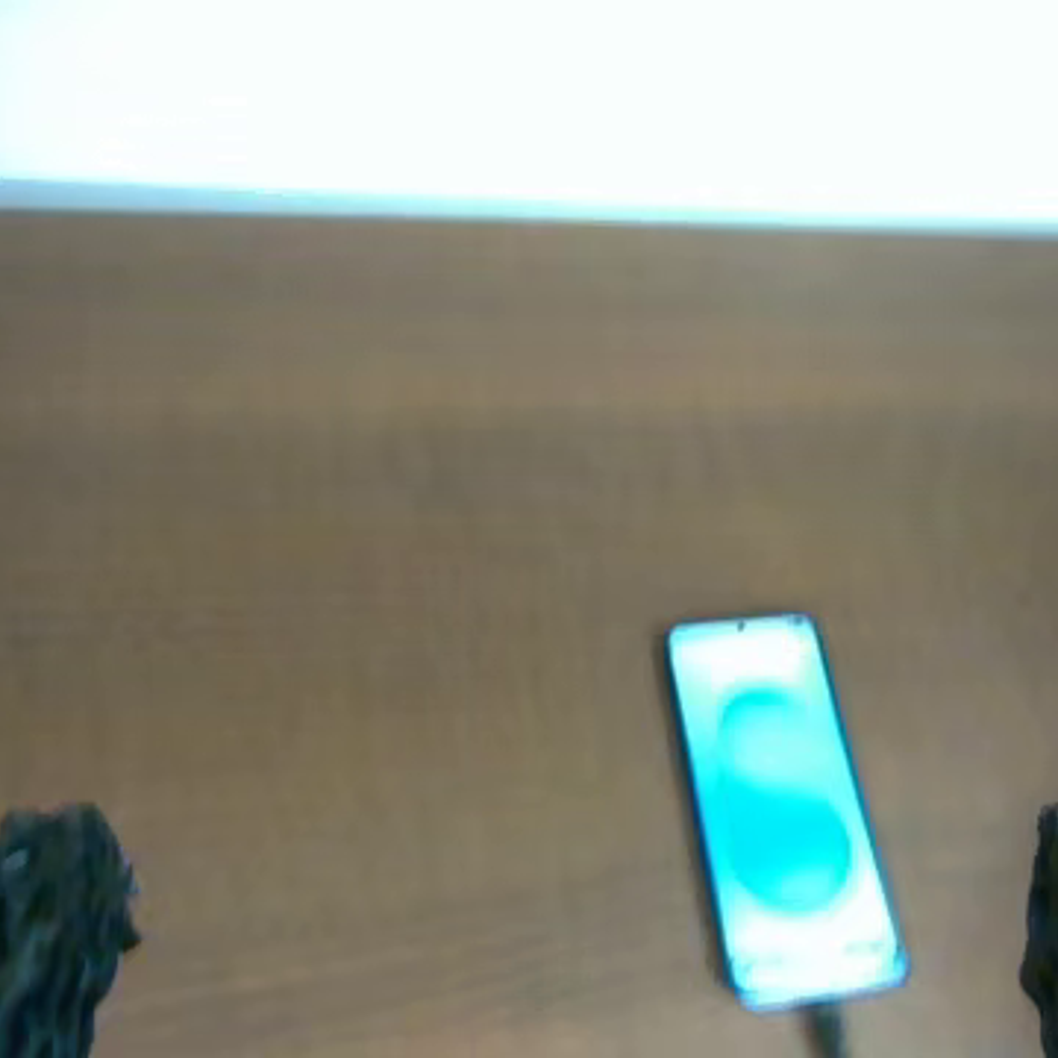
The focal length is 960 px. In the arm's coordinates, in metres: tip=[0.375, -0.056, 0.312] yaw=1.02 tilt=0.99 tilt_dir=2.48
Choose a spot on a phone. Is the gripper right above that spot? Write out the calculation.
Phone: pixel (792, 865)
Going straight down, the gripper lands at: (452, 1021)
Offset right in the image ≈ 0.137 m
Offset up in the image ≈ 0.060 m
Image right, in the arm's axes = (cos(yaw), sin(yaw)) = (cos(1.02), sin(1.02)) = (0.523, 0.852)
Image up, in the arm's axes = (-sin(yaw), cos(yaw)) = (-0.852, 0.523)
Move = offset right × image right + offset up × image up = 0.137 × (0.523, 0.852) + 0.060 × (-0.852, 0.523) = (0.021, 0.148) m
Goal = tip + move = (0.375, -0.056) + (0.021, 0.148) = (0.396, 0.092) m
Length of the move = √(0.021² + 0.148²) = 0.149 m
Lined up (within 0.02 m)? 0.149 ≥ 0.02, so no
